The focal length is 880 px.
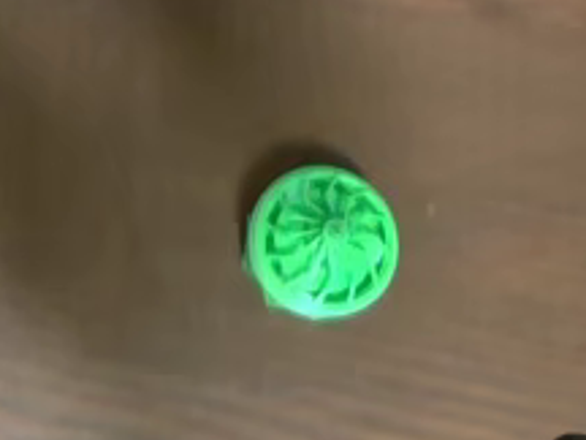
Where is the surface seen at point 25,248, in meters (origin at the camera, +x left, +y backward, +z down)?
(0.096, -0.309, 0.011)

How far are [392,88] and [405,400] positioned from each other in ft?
0.386

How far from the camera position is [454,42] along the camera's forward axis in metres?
0.367

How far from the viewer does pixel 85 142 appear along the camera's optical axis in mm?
321

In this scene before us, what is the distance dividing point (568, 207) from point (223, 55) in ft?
0.470

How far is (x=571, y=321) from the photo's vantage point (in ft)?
1.168

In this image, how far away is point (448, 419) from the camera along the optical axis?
0.337 meters

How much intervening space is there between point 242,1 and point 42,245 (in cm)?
12.5

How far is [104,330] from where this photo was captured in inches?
12.24

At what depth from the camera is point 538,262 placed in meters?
0.357

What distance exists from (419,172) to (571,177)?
0.060 metres

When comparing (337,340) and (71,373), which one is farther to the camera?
(337,340)

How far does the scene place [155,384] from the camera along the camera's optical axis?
0.312 meters

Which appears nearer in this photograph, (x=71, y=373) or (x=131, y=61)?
(x=71, y=373)

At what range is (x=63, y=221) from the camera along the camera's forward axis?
1.030 feet

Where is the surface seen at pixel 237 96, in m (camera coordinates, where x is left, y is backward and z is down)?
(0.022, -0.340, -0.047)

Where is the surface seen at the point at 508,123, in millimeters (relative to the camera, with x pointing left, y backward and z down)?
(-81, -366, -38)

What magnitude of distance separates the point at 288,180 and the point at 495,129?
9.5 centimetres

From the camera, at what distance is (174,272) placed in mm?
321

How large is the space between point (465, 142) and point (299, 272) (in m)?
0.097
